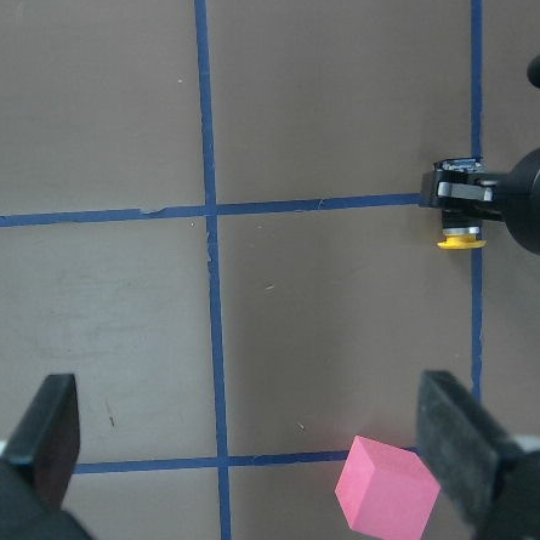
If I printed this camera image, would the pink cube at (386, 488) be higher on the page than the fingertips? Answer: no
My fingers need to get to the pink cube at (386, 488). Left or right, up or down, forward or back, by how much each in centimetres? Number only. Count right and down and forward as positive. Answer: (12.9, 21.6, 26.5)
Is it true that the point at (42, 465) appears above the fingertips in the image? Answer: no
